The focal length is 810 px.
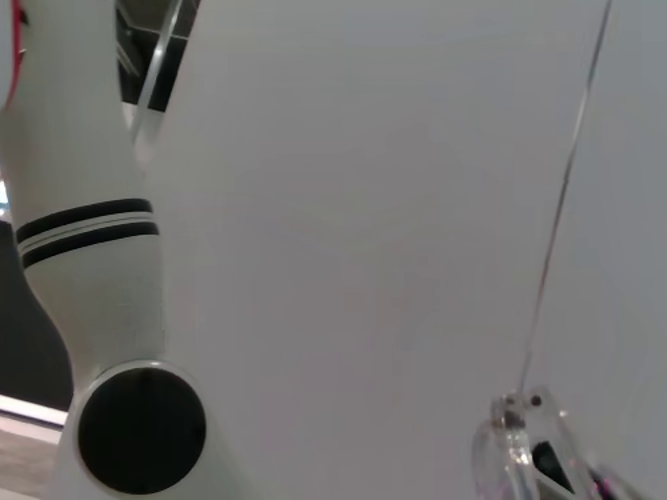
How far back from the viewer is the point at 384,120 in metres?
0.73

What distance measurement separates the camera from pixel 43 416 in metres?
4.04

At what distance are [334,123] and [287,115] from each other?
0.140 ft

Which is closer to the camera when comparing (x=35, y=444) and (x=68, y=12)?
(x=68, y=12)

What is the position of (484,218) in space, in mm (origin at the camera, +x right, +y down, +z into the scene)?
(136, -29, 722)

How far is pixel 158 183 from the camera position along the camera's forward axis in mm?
723

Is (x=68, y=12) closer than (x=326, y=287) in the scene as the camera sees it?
Yes

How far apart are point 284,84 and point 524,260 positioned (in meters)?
0.27

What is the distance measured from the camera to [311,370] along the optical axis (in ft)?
2.31

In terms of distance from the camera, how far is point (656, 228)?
0.72 m

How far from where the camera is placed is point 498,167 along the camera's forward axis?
2.389 ft

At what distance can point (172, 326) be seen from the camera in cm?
71.0

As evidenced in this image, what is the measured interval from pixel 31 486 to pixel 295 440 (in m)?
2.92

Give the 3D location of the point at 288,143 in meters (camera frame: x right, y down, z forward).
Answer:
(-0.040, -0.096, 0.728)

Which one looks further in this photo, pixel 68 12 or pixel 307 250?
pixel 307 250

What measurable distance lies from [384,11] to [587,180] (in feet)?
0.80

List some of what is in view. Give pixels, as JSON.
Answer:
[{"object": "clear glasses", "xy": [523, 471]}]

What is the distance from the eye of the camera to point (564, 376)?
2.309ft
